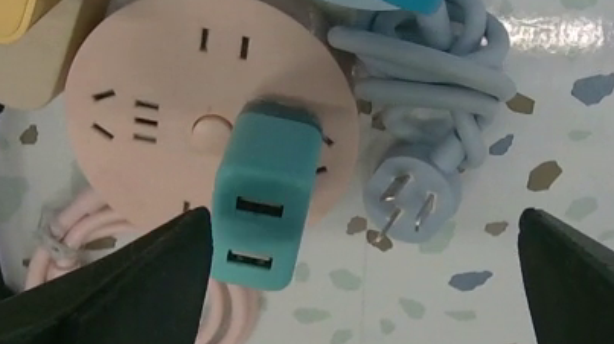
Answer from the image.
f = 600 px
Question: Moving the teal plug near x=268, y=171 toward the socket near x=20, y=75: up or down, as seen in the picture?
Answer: up

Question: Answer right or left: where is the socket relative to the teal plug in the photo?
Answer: left

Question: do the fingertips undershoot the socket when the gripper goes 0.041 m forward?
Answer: Yes.

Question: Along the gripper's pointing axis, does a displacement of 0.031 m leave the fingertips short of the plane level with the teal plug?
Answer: No.

